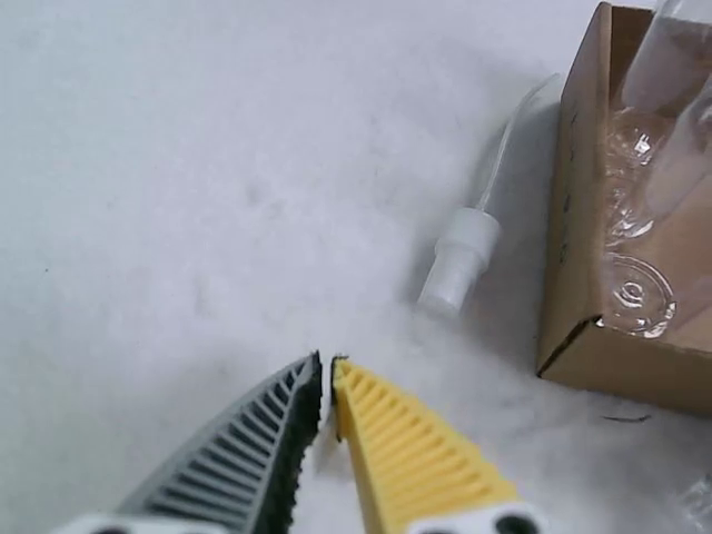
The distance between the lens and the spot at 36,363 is 195 millimetres.
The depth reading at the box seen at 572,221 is 175 millimetres.
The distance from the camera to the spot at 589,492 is 161 millimetres.
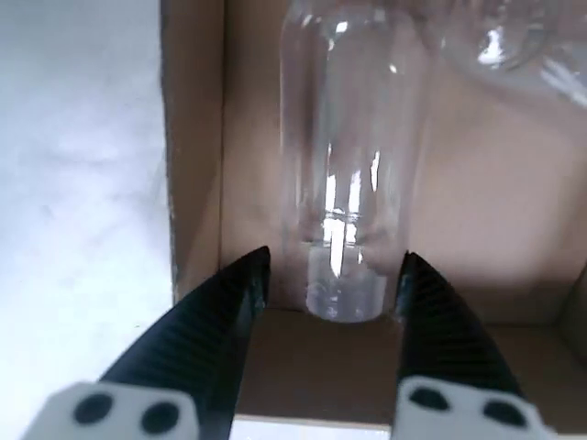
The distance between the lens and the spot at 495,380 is 83 millimetres.
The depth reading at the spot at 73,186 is 161 millimetres.
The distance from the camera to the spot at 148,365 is 86 millimetres.
